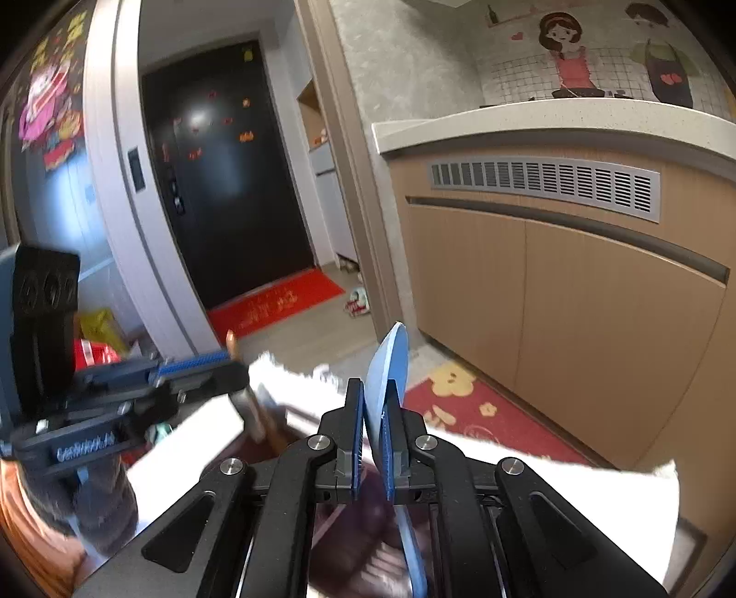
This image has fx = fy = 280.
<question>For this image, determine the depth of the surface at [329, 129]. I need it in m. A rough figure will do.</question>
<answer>0.82 m.</answer>
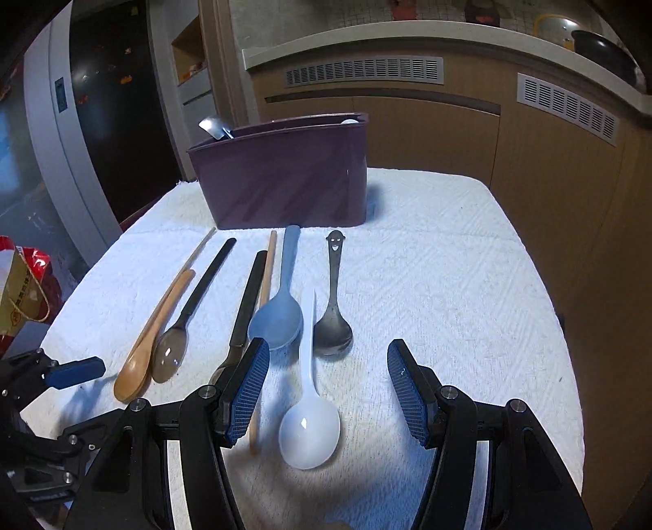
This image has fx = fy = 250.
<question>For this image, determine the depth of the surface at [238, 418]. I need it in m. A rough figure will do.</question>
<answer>0.07 m.</answer>
